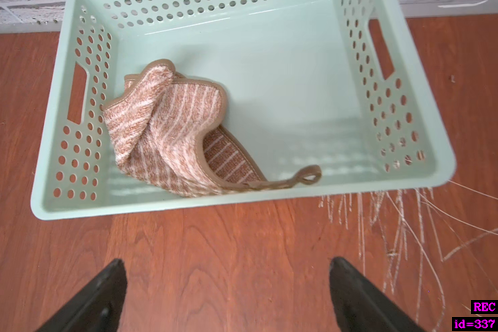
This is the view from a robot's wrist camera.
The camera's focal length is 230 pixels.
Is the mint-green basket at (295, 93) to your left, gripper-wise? no
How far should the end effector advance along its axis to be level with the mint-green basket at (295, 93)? 21.3 cm
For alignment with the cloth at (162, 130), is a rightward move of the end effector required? no
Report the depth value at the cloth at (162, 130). 25.1 cm
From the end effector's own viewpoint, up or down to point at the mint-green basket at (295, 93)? up
